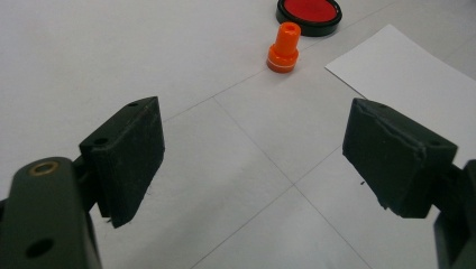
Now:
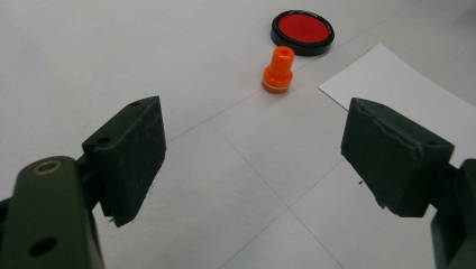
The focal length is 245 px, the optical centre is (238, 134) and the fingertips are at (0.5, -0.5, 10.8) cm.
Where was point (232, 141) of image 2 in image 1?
[236, 119]
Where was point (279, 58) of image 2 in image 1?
[284, 33]
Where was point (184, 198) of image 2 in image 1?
[187, 174]
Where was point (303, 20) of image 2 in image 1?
[310, 0]
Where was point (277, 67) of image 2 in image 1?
[283, 44]
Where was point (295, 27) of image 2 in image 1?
[301, 6]
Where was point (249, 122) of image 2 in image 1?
[254, 100]
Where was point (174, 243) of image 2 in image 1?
[176, 218]
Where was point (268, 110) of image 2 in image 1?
[273, 88]
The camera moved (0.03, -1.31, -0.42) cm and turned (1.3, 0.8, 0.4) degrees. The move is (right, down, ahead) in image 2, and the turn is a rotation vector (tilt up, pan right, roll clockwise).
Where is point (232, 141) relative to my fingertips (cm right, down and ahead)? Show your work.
In image 1: (236, 119)
Lens distortion: small, but the shift is too small to rely on once the turn is undone
Depth ≈ 18.7 cm
Right of the camera = (x - centre x) × depth / focal length = (232 - 238) × 18.7 / 245 = -0.5 cm
Down from the camera = (y - centre y) × depth / focal length = (141 - 134) × 18.7 / 245 = 0.5 cm
Offset = (right, down, depth) - fingertips = (-0.5, 0.5, 18.7) - (0.5, -0.5, 10.8) = (-1.0, 1.0, 7.9) cm
Would the fingertips close on that exact spot? no
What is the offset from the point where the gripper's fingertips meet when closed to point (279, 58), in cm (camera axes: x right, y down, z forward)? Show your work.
In image 1: (284, 33)
Lens distortion: small
Corrected for the turn = (284, 33) rotated by (-1.3, -0.8, -0.4) degrees = (279, 39)
Disparity in y = 39 - 58 = -19 px
Pixels from centre = 39 - 134 = -95 px
Depth = (focal length × move down - pixels from centre × move ahead) / disparity = (245 × (-1.31) - (-95) × (-0.42)) / (-19) = (-320.95 - 39.9) / (-19) = -360.85 / (-19) = 19.0 cm
Right of the camera = (x - centre x) × depth / focal length = (279 - 238) × 19.0 / 245 = 3.2 cm
Down from the camera = (y - centre y) × depth / focal length = (58 - 134) × 19.0 / 245 = -5.9 cm
Offset = (right, down, depth) - fingertips = (3.2, -5.9, 19.0) - (0.5, -0.5, 10.8) = (2.7, -5.4, 8.2) cm
Would the fingertips close on that exact spot? no
